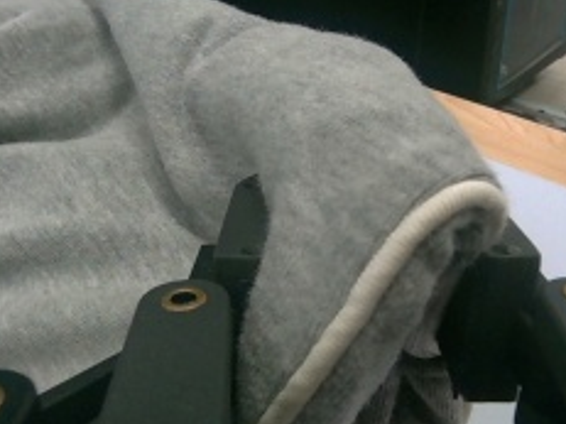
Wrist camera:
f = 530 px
- depth to the point at (x=545, y=50): 180.9 centimetres
- closer to viewer the point at (x=319, y=329) vs the point at (x=420, y=45): the point at (x=319, y=329)
- z offset the point at (x=483, y=1) from the point at (x=287, y=234): 130.9 centimetres
- the point at (x=432, y=148) distance from viewpoint: 7.7 centimetres
